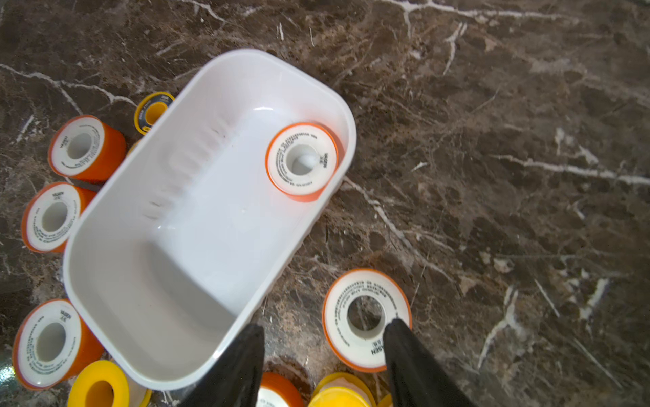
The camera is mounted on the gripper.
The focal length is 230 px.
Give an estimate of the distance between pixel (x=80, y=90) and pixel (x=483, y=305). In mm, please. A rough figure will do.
538

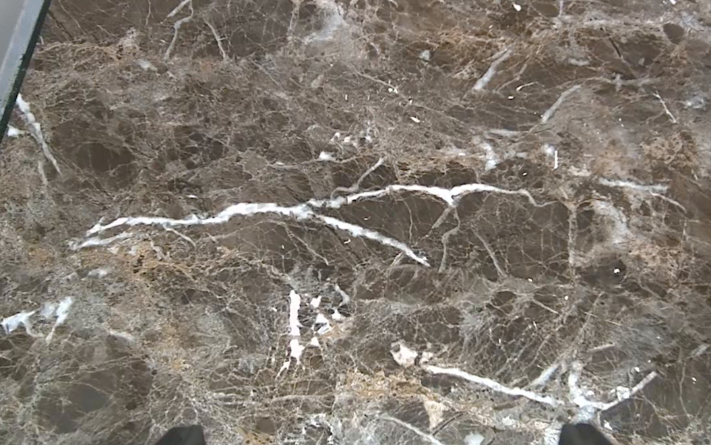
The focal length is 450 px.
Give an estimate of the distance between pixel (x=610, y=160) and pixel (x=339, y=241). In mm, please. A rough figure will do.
199

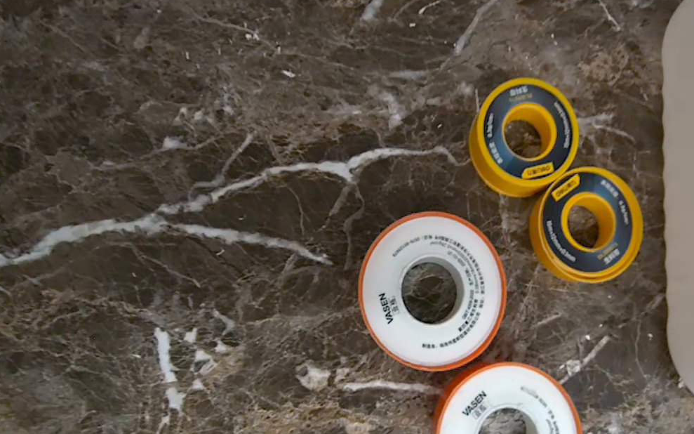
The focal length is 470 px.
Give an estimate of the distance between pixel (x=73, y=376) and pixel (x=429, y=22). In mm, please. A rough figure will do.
252

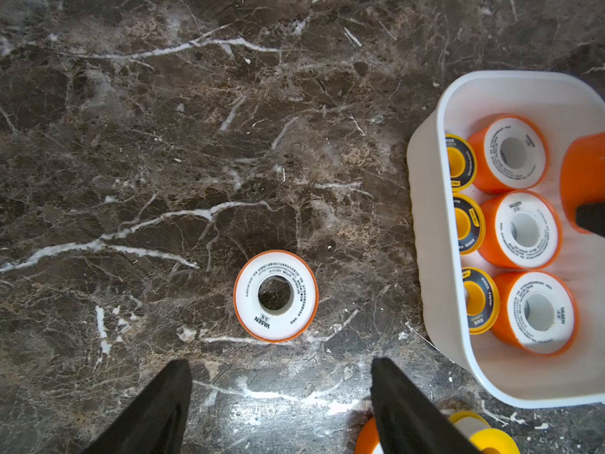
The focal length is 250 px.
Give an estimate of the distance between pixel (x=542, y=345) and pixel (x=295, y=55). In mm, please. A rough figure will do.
349

